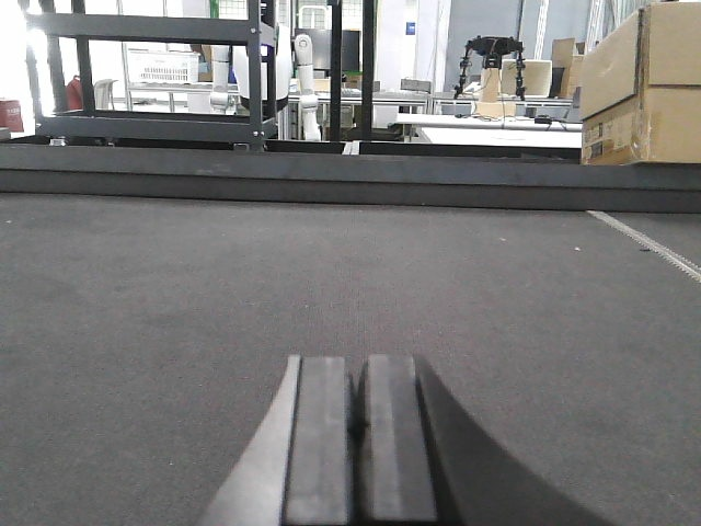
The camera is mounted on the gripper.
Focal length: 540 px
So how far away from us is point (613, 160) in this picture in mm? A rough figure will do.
Approx. 970 millimeters.

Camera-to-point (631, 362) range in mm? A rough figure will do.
Approx. 461 millimeters.

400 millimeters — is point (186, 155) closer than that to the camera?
No.

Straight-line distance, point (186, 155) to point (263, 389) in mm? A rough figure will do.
Approx. 614 millimeters.

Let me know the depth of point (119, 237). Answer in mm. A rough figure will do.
Approx. 739 millimeters.

